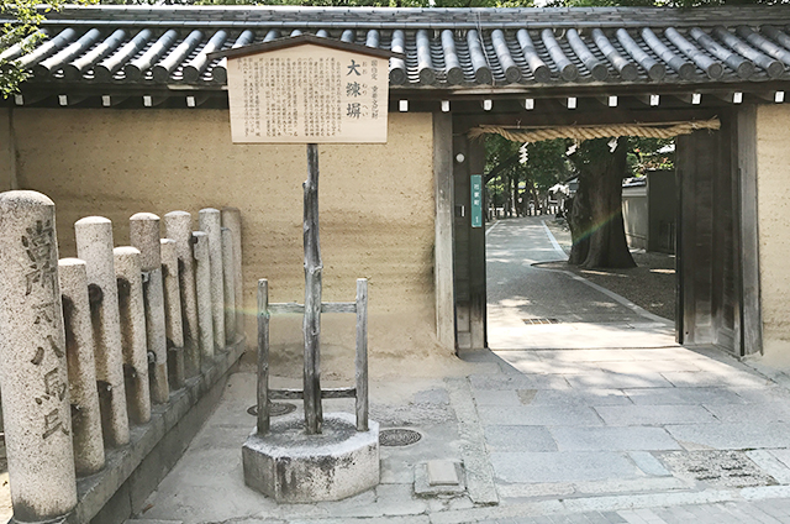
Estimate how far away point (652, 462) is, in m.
5.434
